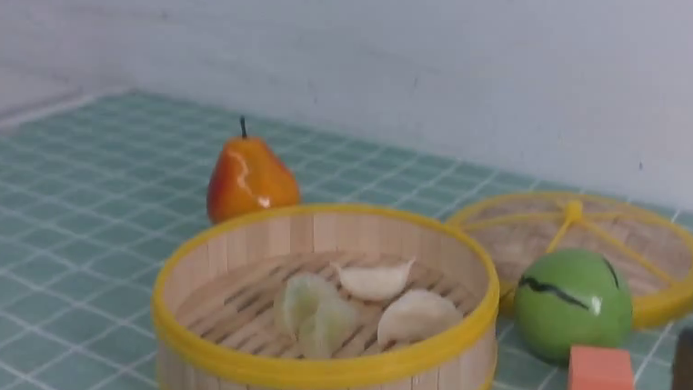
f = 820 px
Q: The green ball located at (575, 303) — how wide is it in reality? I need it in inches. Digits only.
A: 3.1
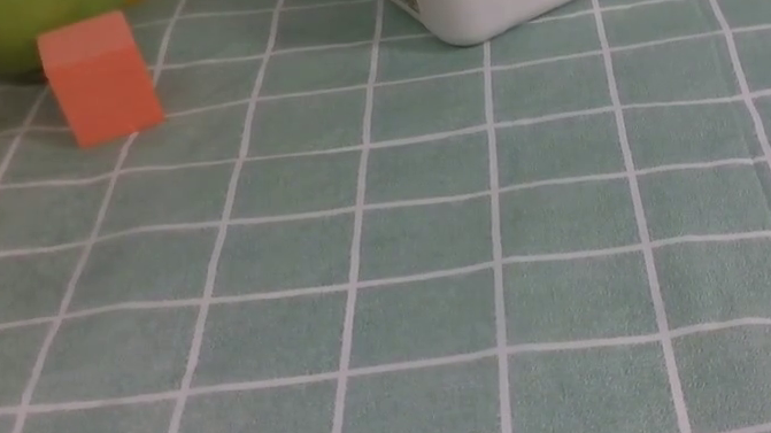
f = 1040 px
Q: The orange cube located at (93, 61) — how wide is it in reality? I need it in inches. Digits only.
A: 1.4
